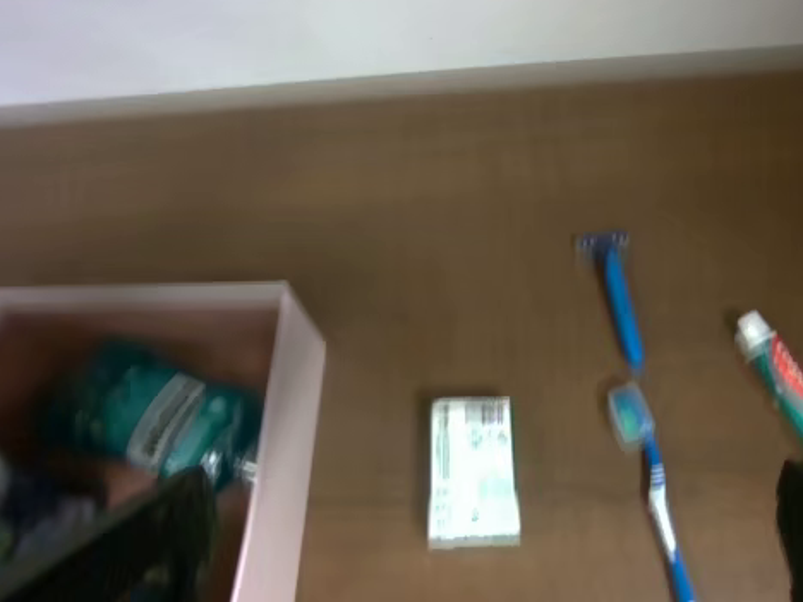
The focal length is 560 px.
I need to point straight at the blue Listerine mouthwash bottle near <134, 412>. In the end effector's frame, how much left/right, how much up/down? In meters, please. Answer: left by 0.231 metres; down by 0.153 metres
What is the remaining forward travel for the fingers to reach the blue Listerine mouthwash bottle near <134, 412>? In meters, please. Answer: 0.224 metres
